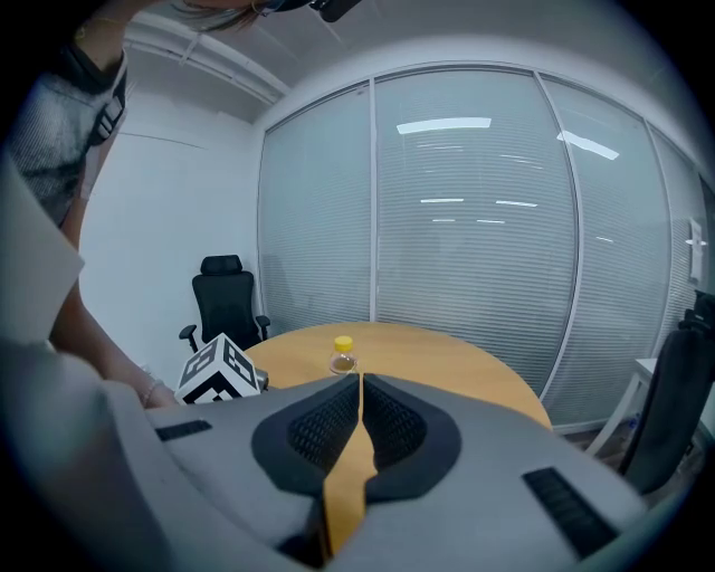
How far does the surface at <299, 381> sit from the surface at <282, 266>? approx 101.4cm
Could you estimate how far the surface at <440, 152> is from the camera? 67.2cm.
Could you work out the distance between the surface at <310, 187> and the surface at <278, 148>? About 60.9cm apart.
quick check: the surface at <310, 187> or the surface at <247, 343> closer to cam? Closer: the surface at <310, 187>
How far are the surface at <440, 152> and the surface at <247, 343> from each other? Roughly 182.2cm in a straight line.
